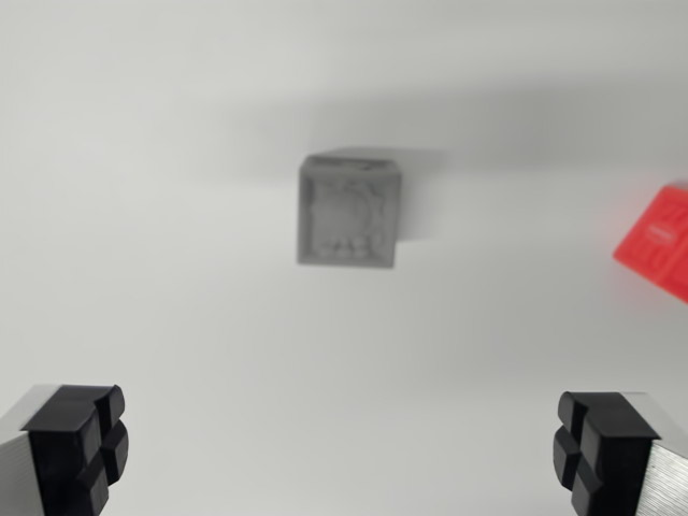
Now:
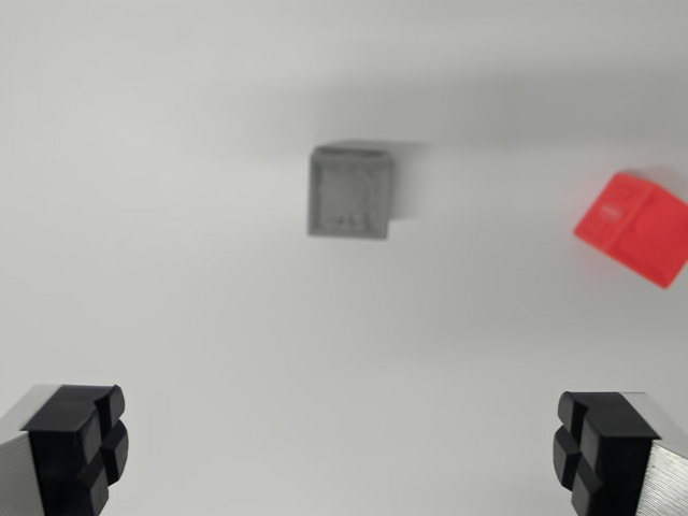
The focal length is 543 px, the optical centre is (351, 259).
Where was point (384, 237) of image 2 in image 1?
[390, 264]
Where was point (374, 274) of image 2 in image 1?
[378, 305]
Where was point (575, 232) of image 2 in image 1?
[616, 256]
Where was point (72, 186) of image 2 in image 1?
[22, 204]
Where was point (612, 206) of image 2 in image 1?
[662, 227]
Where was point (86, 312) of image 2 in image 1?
[42, 350]
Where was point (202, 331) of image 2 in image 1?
[177, 372]
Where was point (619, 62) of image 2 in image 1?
[669, 56]
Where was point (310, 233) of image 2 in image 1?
[300, 261]
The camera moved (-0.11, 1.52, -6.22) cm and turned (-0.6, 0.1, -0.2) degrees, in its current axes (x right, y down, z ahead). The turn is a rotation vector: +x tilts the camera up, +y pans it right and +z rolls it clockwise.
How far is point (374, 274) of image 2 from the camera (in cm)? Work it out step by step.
In image 1: (378, 305)
Lens distortion: small
Corrected for the turn = (378, 305) rotated by (0.6, -0.1, 0.2) degrees = (377, 299)
Parallax in y = 299 - 274 = 25 px
Pixels from centre = 299 - 259 = 40 px
Depth = (focal length × move down - pixels from centre × move ahead) / parallax = (543 × 1.52 - 40 × (-6.22)) / 25 = (825.36 - (-248.8)) / 25 = 1074.16 / 25 = 43.0 cm
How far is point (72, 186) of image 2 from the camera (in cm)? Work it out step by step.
In image 1: (22, 204)
Lens distortion: small
Corrected for the turn = (22, 204) rotated by (0.6, -0.1, 0.2) degrees = (21, 197)
Parallax in x = 21 - 72 = -51 px
Pixels from centre = 21 - 351 = -330 px
Depth = (focal length × move right - pixels from centre × move ahead) / parallax = (543 × (-0.11) - (-330) × (-6.22)) / (-51) = (-59.73 - 2052.6) / (-51) = -2112.33 / (-51) = 41.4 cm
